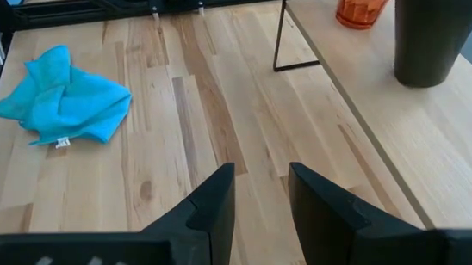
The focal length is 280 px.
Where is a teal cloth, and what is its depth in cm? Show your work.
Location: (65, 103)
Endpoints: (37, 144), (87, 72)
Span in pixels = √((87 - 37)² + (144 - 72)²) = 88 px
Real span ≈ 14.1 cm
Distance = focal length × real span / span in pixels = 280 × 14.1 / 88 = 44.9 cm
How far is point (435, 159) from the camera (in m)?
0.289
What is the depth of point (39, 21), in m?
0.621
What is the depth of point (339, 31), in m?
0.413
